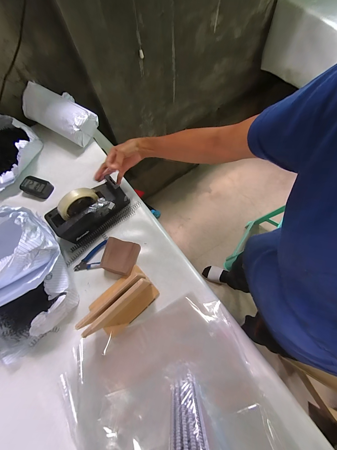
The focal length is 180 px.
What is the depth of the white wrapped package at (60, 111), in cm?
62.5
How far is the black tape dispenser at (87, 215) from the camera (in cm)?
49.4
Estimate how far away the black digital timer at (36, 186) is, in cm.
57.2
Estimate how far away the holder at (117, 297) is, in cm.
42.1
